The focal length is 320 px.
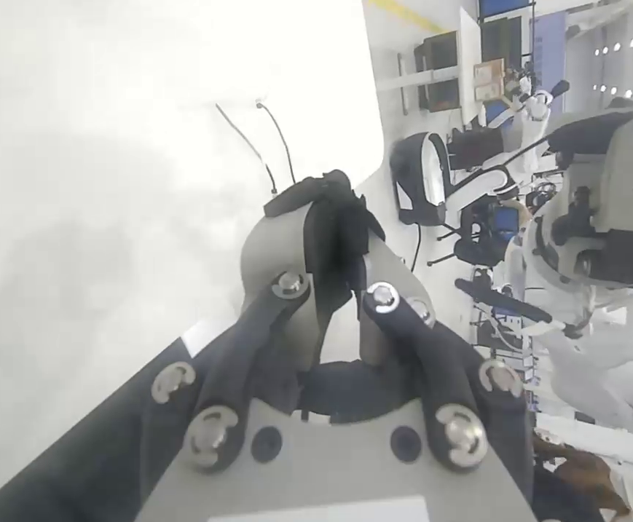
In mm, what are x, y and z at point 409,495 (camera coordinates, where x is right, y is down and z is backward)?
(16, 37, -58)

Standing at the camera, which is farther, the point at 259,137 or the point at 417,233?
the point at 417,233

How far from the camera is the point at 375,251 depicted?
109 millimetres

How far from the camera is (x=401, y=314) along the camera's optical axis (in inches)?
3.46

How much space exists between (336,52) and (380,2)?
7.338 feet

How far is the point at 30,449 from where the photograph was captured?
0.194 metres

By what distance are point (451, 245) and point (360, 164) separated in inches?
142.62

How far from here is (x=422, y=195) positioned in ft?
7.291

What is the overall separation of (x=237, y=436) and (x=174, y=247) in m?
0.202

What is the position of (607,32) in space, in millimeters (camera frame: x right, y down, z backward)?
(4756, -3716, -4383)

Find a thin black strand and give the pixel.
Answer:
(285, 144)

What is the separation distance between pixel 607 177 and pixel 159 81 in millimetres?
261

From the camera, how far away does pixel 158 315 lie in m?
0.241

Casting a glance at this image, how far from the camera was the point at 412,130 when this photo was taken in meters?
2.589

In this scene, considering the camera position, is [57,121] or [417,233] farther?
[417,233]

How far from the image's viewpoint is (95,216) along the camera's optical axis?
0.661 feet

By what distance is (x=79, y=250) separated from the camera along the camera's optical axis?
0.198 meters

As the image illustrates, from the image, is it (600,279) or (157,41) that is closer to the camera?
(600,279)
